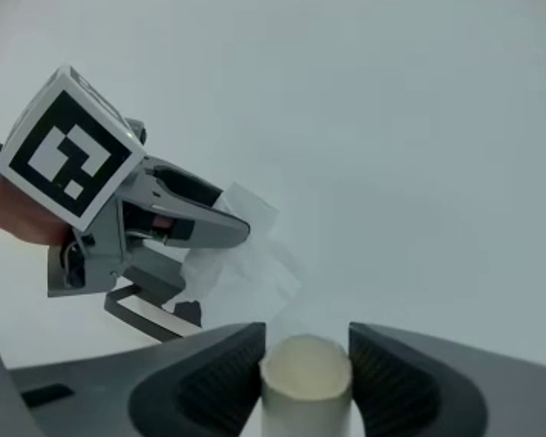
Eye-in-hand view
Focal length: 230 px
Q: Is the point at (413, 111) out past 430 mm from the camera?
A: no
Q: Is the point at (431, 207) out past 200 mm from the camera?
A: yes
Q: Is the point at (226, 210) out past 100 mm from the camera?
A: yes
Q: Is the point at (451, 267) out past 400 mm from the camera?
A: no
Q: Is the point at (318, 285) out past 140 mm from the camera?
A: yes
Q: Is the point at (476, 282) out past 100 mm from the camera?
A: yes
